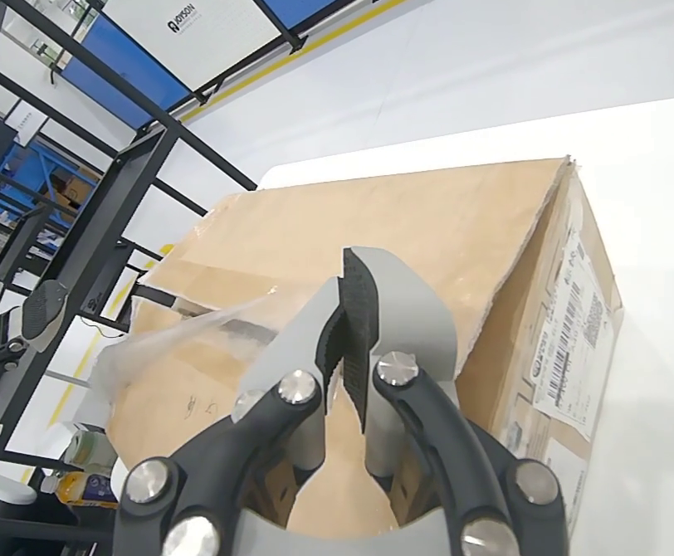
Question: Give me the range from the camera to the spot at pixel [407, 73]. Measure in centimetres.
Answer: About 168.2cm

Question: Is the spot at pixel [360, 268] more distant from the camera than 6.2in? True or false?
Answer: False

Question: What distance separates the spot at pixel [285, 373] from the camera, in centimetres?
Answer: About 9.3cm

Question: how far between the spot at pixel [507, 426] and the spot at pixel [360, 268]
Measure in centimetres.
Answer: About 9.0cm

